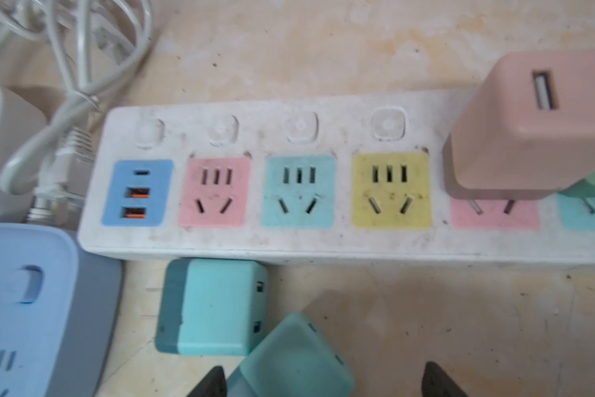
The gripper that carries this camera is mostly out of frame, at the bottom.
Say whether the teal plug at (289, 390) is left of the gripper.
Yes
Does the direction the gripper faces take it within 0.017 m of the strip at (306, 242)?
No
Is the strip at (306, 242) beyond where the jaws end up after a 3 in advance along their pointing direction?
No
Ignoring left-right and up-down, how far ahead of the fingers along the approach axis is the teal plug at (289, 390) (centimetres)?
0.8
